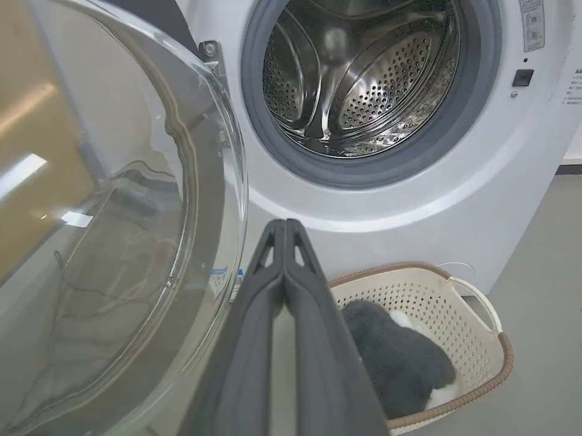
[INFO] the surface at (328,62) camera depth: 723mm
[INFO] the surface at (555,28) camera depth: 341mm
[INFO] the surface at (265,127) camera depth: 437mm
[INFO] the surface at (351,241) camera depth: 554mm
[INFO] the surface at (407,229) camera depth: 532mm
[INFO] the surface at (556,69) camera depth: 364mm
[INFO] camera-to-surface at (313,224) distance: 537mm
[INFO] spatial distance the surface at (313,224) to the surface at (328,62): 444mm
